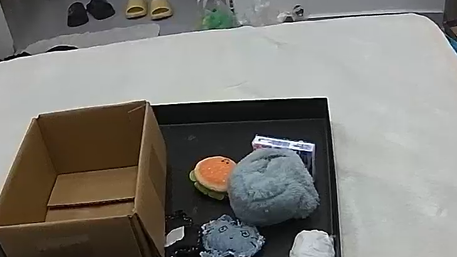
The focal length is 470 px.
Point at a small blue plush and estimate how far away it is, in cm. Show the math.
Position in the image: (231, 239)
Edges: (200, 239), (264, 239)
Size in pixels = 264 - 200 = 64 px
Real size ≈ 6.6 cm
Depth = focal length * real size / size in pixels = 470 * 6.6 / 64 = 48.5 cm
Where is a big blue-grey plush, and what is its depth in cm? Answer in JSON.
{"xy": [272, 186], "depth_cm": 45.6}
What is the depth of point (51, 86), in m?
0.840
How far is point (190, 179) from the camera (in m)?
0.546
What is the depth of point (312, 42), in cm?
82.8
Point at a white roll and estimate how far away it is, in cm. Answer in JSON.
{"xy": [313, 253], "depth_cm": 42.8}
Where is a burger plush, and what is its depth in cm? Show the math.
Position in the image: (214, 175)
Edges: (205, 194), (215, 156)
Size in pixels = sqrt((215 - 205)^2 + (194 - 156)^2) = 39 px
Real size ≈ 4.8 cm
Depth = focal length * real size / size in pixels = 470 * 4.8 / 39 = 57.8 cm
